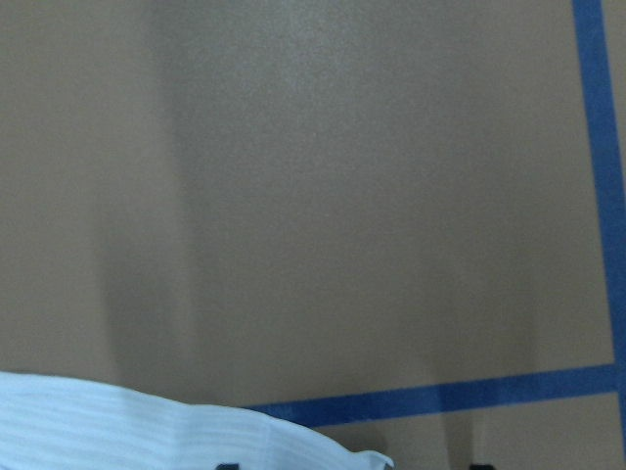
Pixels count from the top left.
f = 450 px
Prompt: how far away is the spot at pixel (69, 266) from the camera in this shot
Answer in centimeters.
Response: 16.0 cm.

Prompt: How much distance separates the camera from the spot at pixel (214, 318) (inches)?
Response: Its depth is about 6.3 in.

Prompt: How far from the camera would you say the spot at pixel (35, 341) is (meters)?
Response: 0.161 m, roughly.

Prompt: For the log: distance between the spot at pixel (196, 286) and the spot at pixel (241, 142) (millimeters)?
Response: approx 53 mm

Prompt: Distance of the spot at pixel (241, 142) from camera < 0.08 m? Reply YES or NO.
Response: NO

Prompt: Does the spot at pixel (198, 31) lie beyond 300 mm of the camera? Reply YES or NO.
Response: NO

